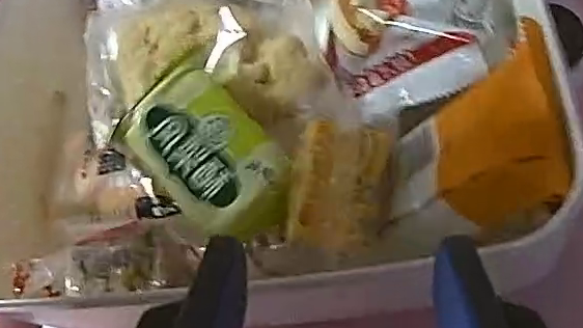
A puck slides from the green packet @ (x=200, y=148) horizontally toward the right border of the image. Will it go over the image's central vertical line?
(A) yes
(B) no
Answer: (A)
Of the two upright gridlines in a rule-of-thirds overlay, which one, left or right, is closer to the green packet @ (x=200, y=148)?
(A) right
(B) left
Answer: (B)
